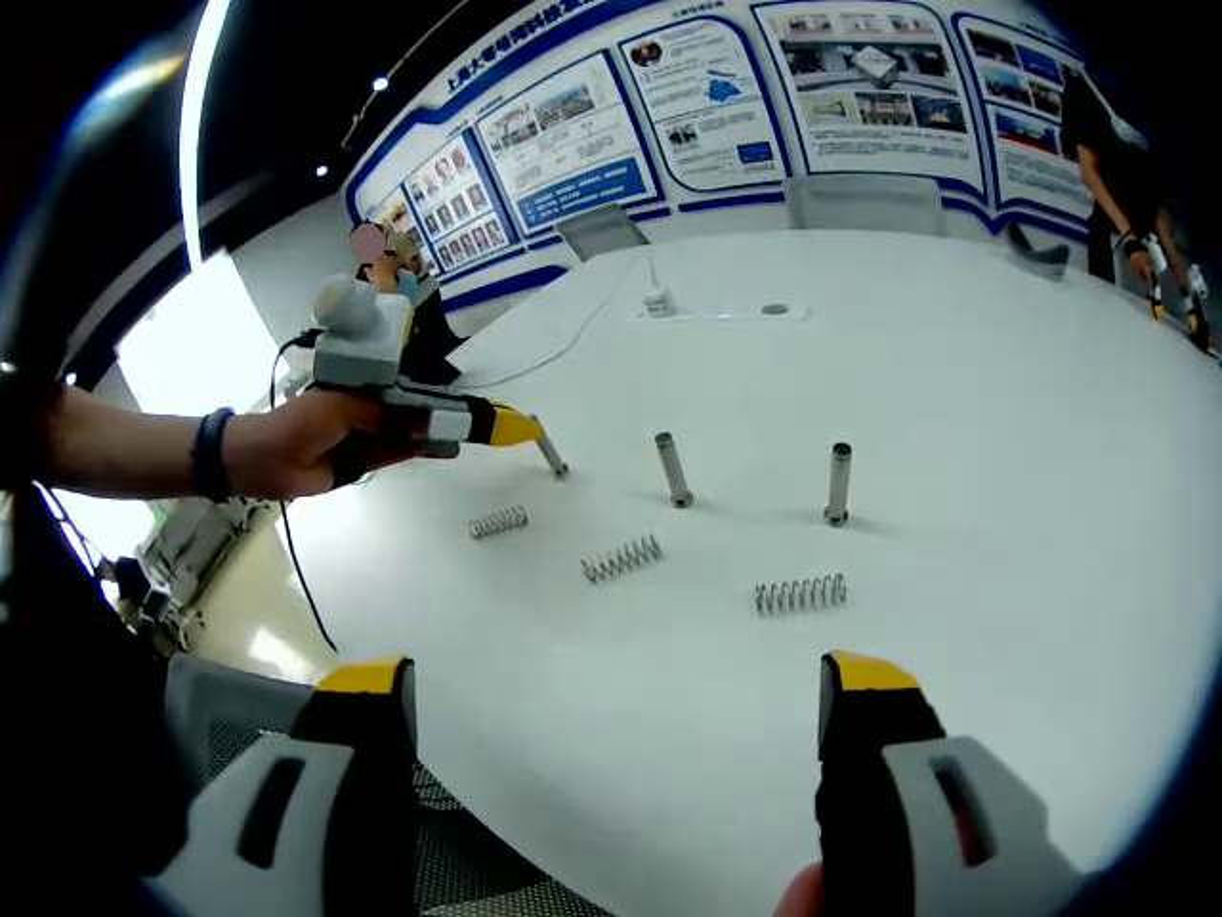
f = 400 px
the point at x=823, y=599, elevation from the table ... 0 cm
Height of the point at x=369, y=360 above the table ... 18 cm
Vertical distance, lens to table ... 21 cm
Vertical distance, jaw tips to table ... 8 cm
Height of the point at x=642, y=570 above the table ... 0 cm
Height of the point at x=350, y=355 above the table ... 19 cm
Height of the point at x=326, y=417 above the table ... 16 cm
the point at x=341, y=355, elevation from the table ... 19 cm
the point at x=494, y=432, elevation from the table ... 8 cm
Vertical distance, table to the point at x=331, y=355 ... 19 cm
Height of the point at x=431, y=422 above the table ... 12 cm
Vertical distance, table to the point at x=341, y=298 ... 22 cm
